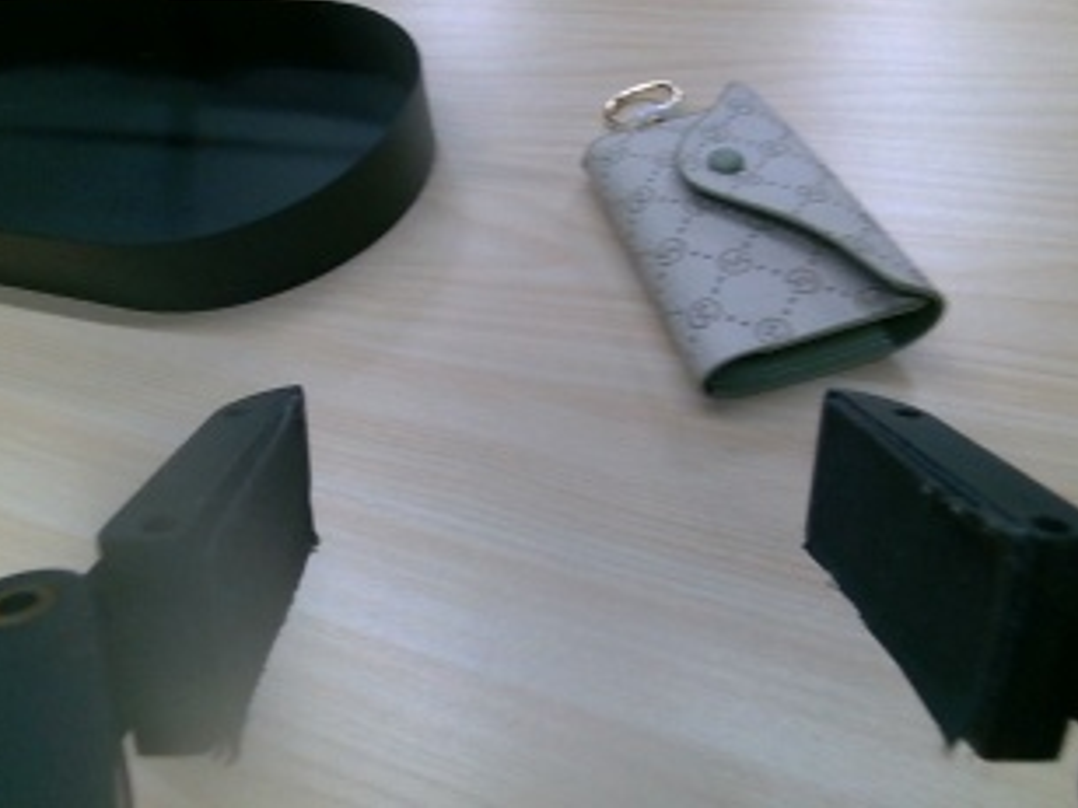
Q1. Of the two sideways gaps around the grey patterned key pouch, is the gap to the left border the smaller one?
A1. No

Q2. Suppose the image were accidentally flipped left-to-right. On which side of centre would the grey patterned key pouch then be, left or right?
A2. Left

